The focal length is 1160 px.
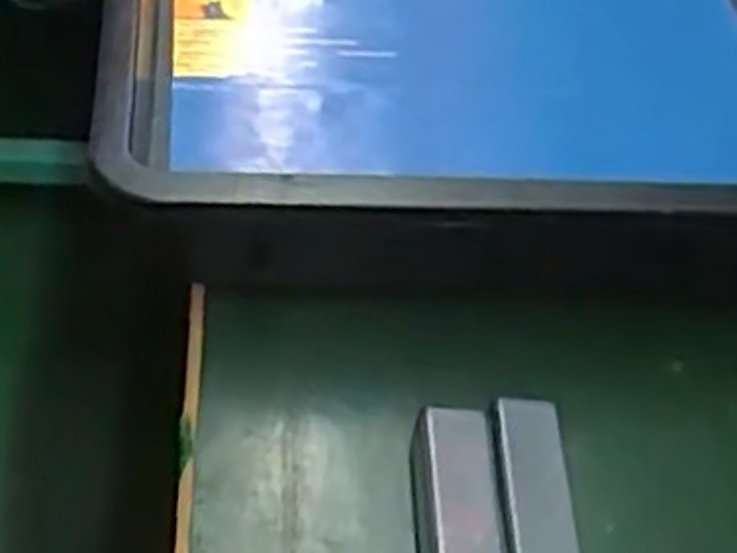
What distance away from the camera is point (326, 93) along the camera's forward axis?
578mm

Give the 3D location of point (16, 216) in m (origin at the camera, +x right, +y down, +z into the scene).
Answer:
(-0.446, -0.075, 1.434)

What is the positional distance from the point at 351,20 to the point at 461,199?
0.22 m

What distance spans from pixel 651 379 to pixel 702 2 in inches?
10.33

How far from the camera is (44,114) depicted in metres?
1.43

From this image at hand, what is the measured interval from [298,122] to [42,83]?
3.166 feet

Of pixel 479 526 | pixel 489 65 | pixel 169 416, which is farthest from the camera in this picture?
pixel 169 416

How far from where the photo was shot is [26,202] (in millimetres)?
1432

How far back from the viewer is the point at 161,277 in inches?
54.34

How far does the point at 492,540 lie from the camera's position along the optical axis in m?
0.41

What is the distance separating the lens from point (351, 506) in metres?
0.43

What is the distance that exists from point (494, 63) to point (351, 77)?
0.08m

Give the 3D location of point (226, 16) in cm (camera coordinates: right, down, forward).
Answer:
(-7.5, -13.8, 60.2)

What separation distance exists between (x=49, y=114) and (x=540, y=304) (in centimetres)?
104.8

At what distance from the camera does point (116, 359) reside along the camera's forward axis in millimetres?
1423

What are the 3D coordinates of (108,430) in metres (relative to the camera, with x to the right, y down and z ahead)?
(-0.322, 0.189, 1.433)

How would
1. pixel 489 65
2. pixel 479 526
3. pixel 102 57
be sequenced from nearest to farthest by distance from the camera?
pixel 479 526, pixel 102 57, pixel 489 65

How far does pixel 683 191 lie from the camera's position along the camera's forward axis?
45.4 cm

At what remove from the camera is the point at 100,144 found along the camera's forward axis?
1.408ft

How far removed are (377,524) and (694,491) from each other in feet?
0.40

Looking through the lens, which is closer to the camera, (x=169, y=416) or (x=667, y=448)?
(x=667, y=448)

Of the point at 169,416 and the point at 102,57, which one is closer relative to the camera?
the point at 102,57
